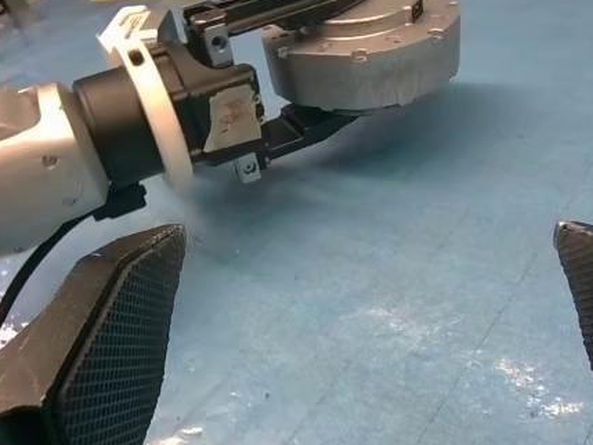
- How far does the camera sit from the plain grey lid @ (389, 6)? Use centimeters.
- 24.5cm
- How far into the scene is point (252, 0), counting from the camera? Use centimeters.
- 23.1cm
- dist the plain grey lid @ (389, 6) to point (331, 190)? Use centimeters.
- 9.3cm
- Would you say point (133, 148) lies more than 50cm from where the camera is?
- no
